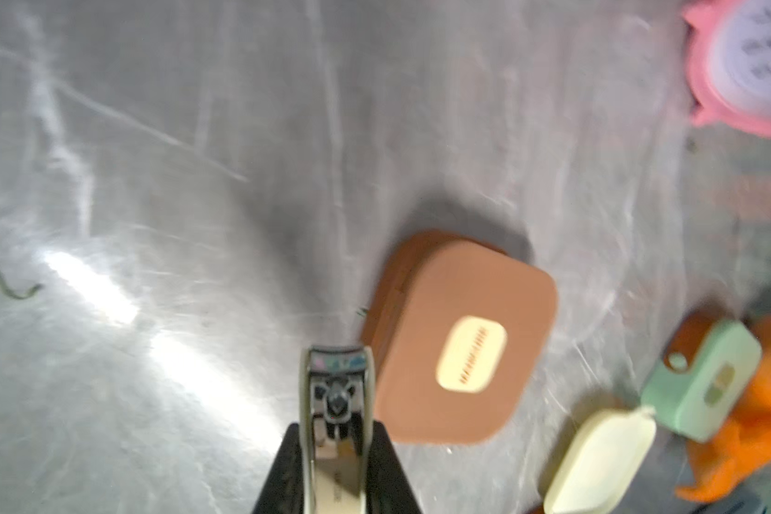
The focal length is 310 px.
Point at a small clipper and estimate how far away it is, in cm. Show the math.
Location: (330, 428)
Endpoints: (300, 441), (371, 442)
Apparent size = √((371 − 300)² + (442 − 441)²) = 71 px
Actual size ≈ 1.7 cm
Distance from the camera = focal length × actual size ÷ apparent size = 310 × 1.7 ÷ 71 = 7.4 cm
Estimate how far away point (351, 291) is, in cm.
16.4
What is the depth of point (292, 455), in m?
0.072
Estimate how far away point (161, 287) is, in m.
0.132
